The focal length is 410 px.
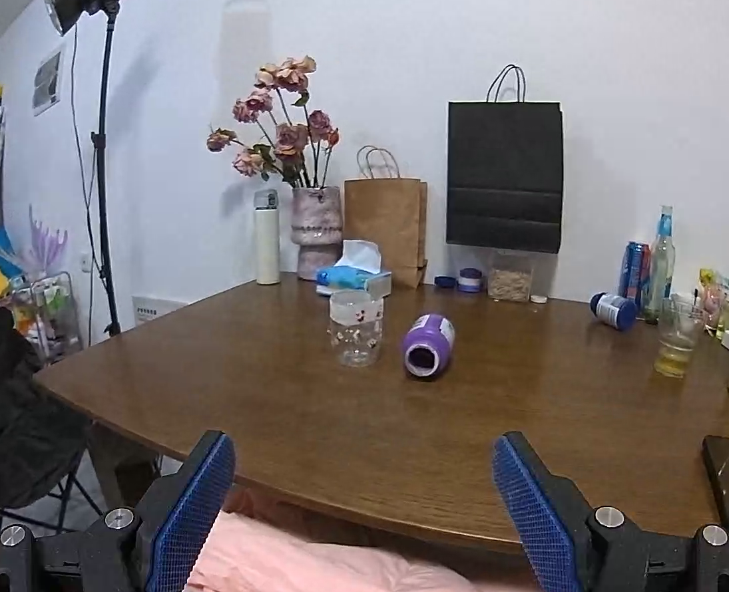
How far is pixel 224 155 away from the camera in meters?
1.20

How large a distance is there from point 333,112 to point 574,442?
3.241 feet

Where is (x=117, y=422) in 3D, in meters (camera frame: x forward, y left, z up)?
(0.385, 0.279, -0.138)

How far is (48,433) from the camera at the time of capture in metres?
0.85

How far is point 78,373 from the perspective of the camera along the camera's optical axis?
0.49 m

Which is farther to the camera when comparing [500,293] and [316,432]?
[500,293]

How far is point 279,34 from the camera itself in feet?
3.40

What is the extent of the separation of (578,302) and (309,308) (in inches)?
24.72

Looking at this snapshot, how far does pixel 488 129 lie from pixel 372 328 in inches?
21.61

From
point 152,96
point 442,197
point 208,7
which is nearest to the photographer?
point 442,197

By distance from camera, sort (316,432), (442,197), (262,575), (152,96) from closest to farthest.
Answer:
(262,575)
(316,432)
(442,197)
(152,96)

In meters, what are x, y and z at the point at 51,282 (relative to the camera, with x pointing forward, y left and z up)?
(1.545, 1.499, 0.093)

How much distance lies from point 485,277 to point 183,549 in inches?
39.12

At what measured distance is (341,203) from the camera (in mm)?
1047

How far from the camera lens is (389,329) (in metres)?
0.70

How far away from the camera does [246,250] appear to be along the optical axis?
124.8cm

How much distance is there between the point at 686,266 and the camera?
791 millimetres

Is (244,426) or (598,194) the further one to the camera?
(598,194)

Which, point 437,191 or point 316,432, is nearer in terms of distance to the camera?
point 316,432

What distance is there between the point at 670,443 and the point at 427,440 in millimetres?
284

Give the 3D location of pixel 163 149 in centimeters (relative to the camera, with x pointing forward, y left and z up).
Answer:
(128.5, 72.0, 54.0)

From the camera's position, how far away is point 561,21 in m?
0.76

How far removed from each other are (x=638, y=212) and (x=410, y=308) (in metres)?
0.62
